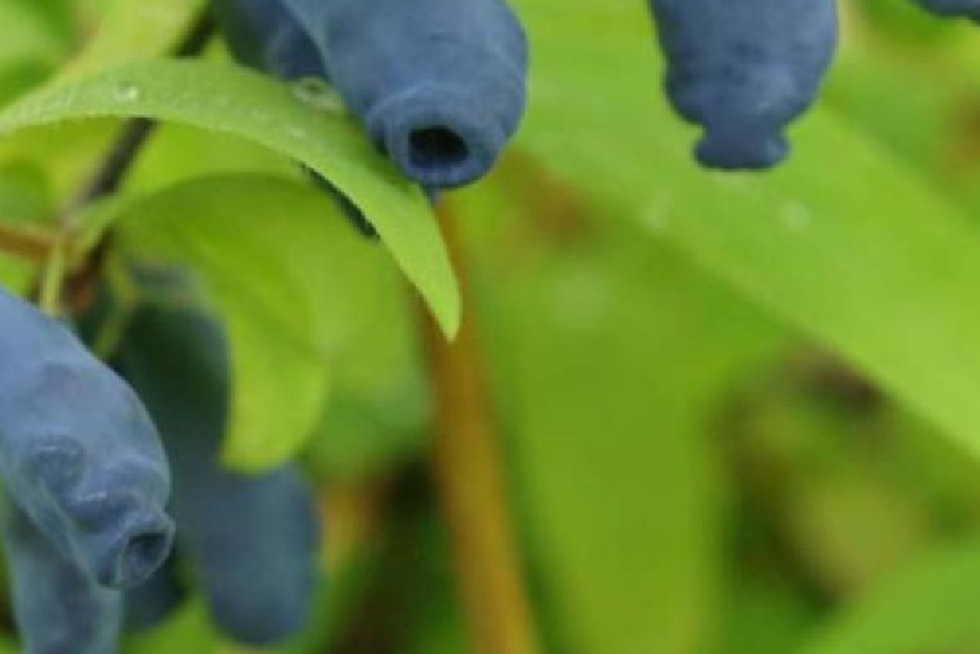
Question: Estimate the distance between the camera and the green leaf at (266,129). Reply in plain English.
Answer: Approximately 20.3 centimetres.

